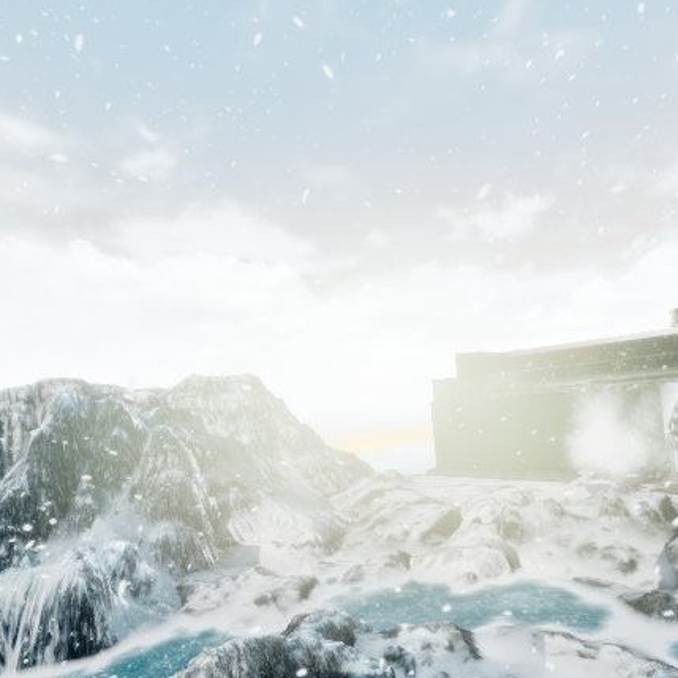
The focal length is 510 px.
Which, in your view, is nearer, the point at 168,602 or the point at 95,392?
the point at 168,602

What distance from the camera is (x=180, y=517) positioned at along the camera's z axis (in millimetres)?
14105

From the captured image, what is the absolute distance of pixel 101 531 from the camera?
13.0 metres

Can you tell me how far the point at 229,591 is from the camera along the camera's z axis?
1108cm

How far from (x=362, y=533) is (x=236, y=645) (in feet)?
27.0

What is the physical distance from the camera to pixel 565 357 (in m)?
18.8

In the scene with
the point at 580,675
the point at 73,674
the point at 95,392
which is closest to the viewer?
the point at 580,675

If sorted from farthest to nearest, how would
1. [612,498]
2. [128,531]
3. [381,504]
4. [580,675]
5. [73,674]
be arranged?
[381,504]
[128,531]
[612,498]
[73,674]
[580,675]

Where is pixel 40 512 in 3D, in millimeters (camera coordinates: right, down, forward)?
(-7732, 4628, 13463)

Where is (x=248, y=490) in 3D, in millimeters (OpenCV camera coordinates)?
(-2951, 5167, 16786)

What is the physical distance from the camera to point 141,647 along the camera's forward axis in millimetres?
9409

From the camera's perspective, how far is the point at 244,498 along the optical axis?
15830mm

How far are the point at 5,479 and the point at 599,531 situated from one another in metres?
15.6

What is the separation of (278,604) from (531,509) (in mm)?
6756

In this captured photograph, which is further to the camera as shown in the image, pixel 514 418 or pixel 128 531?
pixel 514 418

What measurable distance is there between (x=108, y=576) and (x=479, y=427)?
1304 centimetres

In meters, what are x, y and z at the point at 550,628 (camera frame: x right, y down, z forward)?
(3.67, 5.04, 8.18)

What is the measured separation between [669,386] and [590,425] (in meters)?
2.79

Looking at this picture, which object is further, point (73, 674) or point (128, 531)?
point (128, 531)

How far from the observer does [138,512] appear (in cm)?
1414

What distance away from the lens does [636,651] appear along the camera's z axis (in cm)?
690

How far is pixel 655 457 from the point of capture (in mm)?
13988

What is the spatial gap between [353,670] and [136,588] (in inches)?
253
